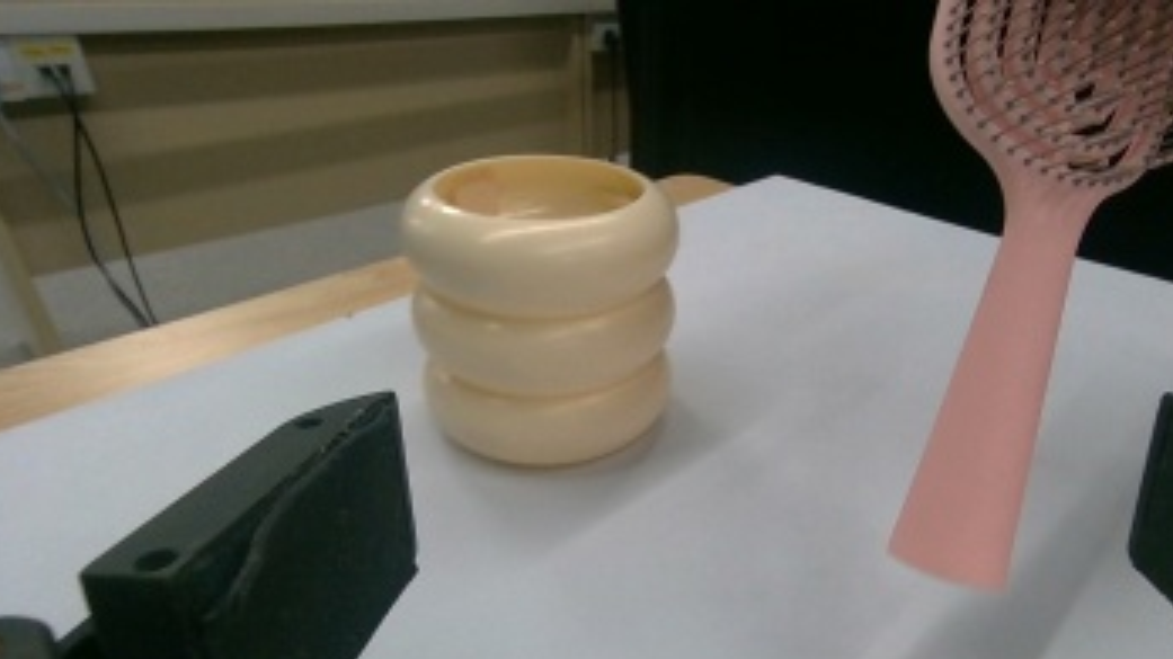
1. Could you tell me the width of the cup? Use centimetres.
Around 9.7cm.
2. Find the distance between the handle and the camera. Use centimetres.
Around 18.9cm.
